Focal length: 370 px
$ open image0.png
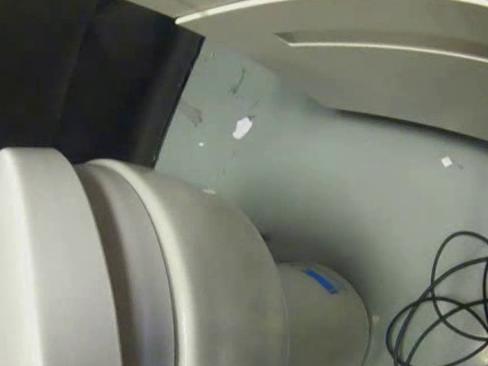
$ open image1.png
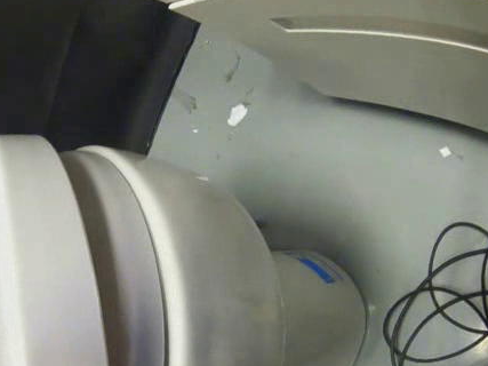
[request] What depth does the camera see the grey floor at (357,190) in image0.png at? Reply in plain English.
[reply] The grey floor at (357,190) in image0.png appears at a camera distance of 553 millimeters.
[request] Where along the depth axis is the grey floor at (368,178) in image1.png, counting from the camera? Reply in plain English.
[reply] Seen from the camera, the grey floor at (368,178) in image1.png lies at a depth of 561 millimeters.
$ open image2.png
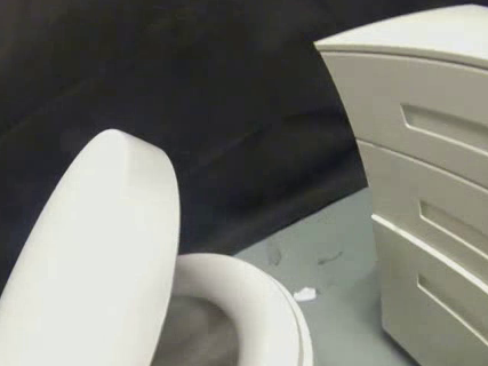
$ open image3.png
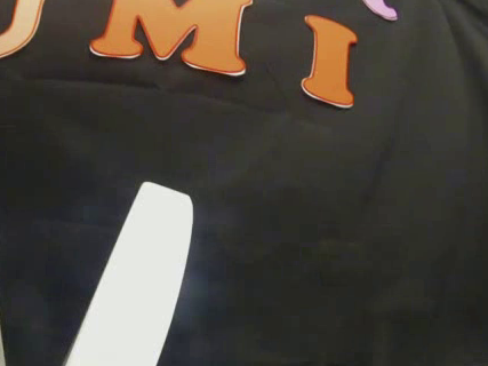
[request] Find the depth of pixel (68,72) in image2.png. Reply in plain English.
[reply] The distance from the camera to pixel (68,72) in image2.png is 879 millimeters.
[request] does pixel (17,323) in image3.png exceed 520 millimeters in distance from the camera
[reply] Yes
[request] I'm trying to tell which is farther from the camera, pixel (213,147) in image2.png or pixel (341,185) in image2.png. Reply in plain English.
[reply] In terms of distance to the camera, between pixel (213,147) in image2.png and pixel (341,185) in image2.png the larger belongs to pixel (341,185) in image2.png.
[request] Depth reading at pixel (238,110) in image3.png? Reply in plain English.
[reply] Looking through the camera, pixel (238,110) in image3.png is about 1043 millimeters away.
